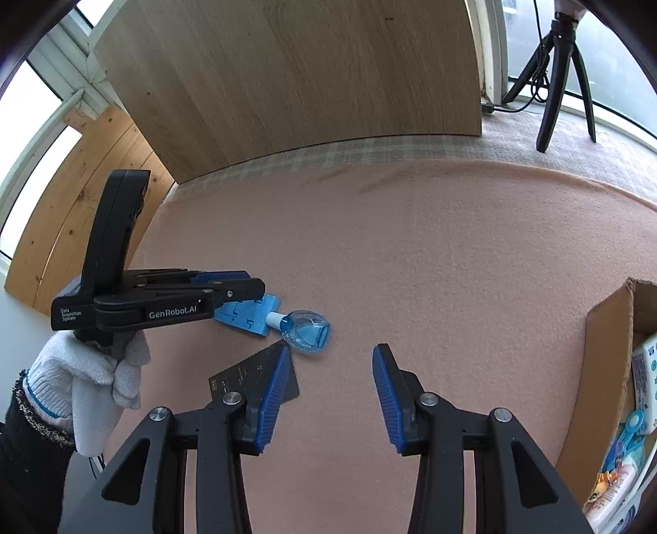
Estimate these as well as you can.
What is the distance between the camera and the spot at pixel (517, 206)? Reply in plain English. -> Estimated at 17.7 centimeters.
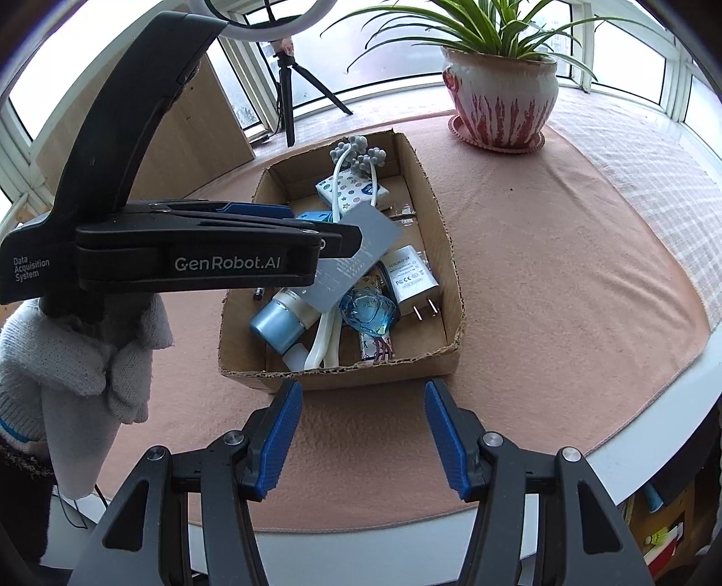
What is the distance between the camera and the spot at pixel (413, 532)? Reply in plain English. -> Estimated at 15.3 centimeters.
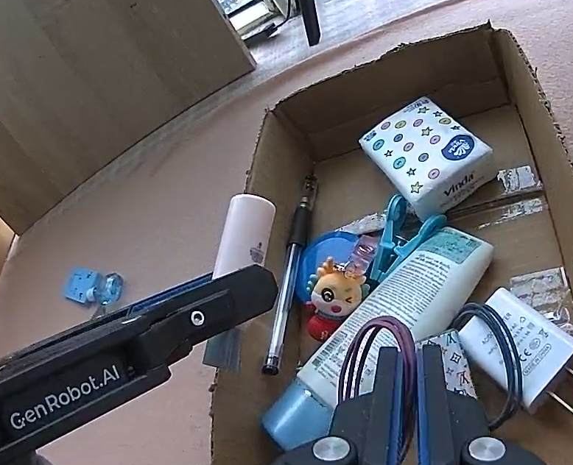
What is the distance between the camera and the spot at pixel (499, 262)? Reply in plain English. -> Estimated at 21.8 centimeters.
